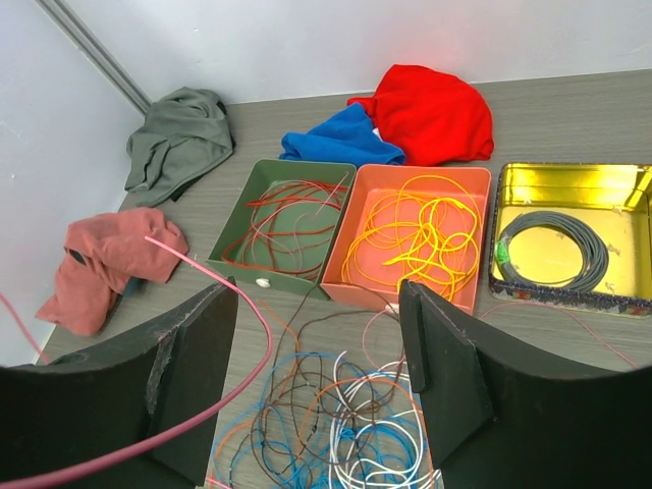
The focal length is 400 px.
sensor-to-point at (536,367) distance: 3 inches
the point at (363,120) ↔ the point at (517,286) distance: 14 inches
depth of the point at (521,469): 3 inches
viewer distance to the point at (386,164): 23 inches
